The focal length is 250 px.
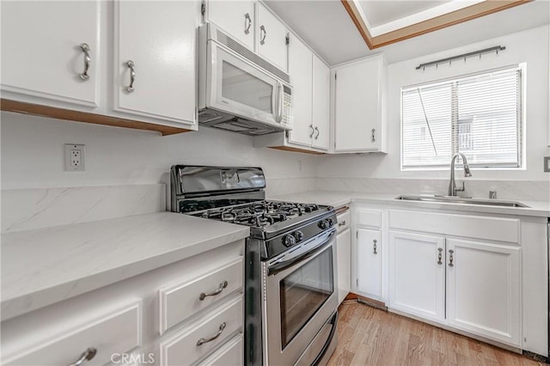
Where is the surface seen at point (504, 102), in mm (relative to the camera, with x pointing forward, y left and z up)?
(2137, -1976, 691)

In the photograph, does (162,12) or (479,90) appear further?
(479,90)

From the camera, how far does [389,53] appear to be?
2.40 metres

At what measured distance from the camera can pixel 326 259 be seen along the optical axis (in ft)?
5.16

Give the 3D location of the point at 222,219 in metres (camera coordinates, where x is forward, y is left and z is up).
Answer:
(1.23, 0.26, -0.18)

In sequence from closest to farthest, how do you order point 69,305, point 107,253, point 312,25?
point 69,305 → point 107,253 → point 312,25

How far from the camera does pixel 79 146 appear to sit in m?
1.09

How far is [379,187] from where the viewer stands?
267cm

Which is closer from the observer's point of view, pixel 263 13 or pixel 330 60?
pixel 263 13

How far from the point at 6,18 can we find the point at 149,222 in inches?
30.9

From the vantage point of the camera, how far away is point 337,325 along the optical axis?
1.82m

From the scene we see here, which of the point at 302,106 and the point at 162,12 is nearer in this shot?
the point at 162,12

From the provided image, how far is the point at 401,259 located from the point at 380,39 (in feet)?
6.27

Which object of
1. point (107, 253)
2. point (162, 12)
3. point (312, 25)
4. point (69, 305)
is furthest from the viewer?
point (312, 25)

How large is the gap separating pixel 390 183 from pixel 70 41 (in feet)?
8.63

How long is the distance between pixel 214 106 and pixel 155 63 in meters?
0.30

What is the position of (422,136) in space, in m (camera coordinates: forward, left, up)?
(2.50, -1.48, 0.47)

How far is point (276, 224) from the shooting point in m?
1.12

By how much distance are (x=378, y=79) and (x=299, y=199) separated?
1410 mm

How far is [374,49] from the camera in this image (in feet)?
7.54

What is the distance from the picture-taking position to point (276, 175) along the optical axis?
237cm

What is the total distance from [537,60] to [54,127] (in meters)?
3.25

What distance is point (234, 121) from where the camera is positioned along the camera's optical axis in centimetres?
153
